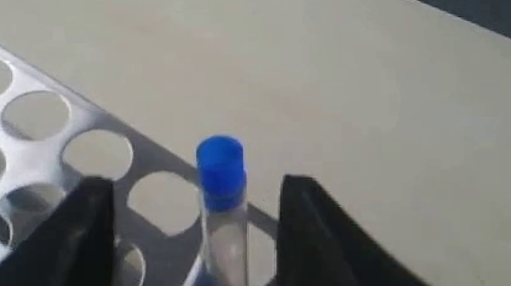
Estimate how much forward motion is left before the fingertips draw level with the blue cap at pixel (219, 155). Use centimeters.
2.8 cm
